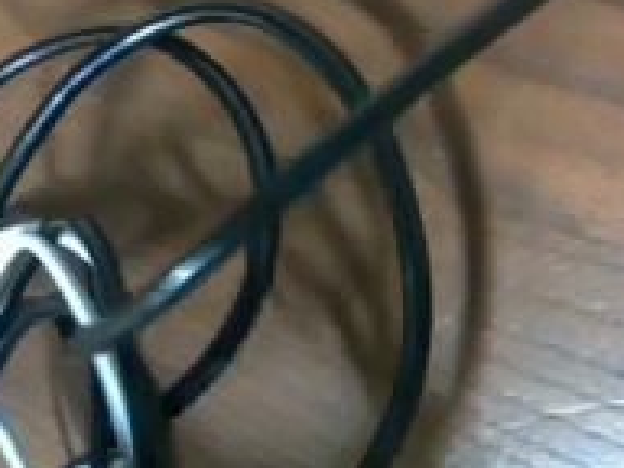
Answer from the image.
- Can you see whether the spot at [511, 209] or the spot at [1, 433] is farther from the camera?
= spot at [1, 433]
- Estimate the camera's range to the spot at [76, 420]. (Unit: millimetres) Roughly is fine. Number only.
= 232
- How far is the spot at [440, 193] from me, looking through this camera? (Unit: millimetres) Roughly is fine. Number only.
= 177
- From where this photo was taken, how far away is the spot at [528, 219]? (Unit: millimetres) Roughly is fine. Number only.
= 168
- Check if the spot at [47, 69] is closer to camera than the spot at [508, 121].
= no
